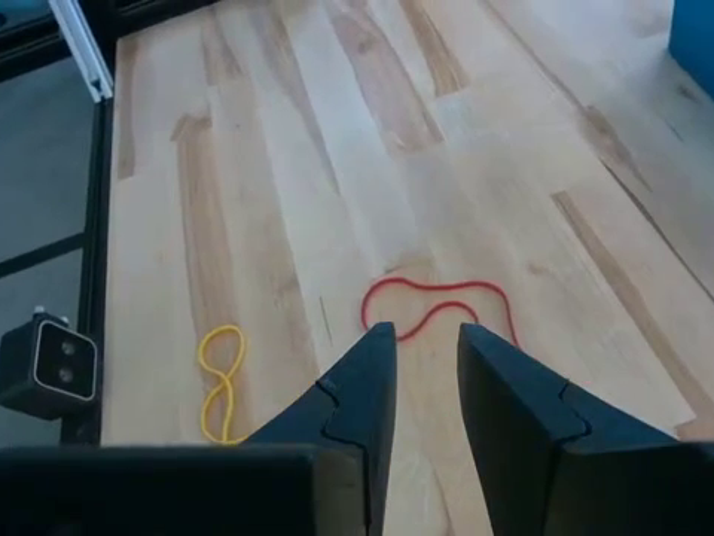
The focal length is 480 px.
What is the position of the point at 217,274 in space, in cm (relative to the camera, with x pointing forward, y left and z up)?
(34.8, 9.7, -0.5)

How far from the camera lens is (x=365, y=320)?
0.986 ft

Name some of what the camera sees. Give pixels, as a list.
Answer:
- red rubber band [438,307]

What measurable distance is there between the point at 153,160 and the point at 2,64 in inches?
11.27

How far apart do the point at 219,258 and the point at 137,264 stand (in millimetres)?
66

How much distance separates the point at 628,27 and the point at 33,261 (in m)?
1.768

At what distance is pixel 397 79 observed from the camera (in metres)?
0.413

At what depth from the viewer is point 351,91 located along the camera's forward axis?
0.419m

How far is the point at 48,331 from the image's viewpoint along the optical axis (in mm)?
295

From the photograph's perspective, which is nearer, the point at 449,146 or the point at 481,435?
the point at 481,435

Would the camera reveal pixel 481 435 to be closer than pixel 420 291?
Yes

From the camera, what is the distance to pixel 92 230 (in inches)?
15.87

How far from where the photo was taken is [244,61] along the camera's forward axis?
48.2cm

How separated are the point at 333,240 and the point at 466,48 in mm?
217

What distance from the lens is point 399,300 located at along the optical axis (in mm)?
303

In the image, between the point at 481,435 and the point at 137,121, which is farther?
the point at 137,121

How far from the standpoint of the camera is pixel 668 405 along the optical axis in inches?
9.20

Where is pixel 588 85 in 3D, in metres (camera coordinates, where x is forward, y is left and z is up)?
(0.358, -0.177, 0.140)
